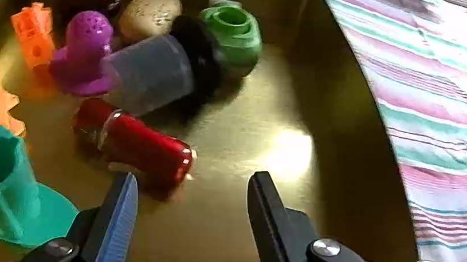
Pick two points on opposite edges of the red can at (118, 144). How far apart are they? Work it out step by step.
Actual size ≈ 7.3 cm
Edge pixels: (73, 121), (185, 178)
Apparent size = √((185 − 73)² + (178 − 121)²) = 126 px
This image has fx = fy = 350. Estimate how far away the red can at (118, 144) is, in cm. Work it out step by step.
Depth = focal length × actual size ÷ apparent size = 350 × 7.3 ÷ 126 = 20.3 cm
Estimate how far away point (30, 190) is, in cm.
14.4
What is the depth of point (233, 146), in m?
0.226
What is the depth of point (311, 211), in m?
0.197
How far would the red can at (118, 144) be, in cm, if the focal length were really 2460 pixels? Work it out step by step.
Depth = focal length × actual size ÷ apparent size = 2460 × 7.3 ÷ 126 = 142.5 cm
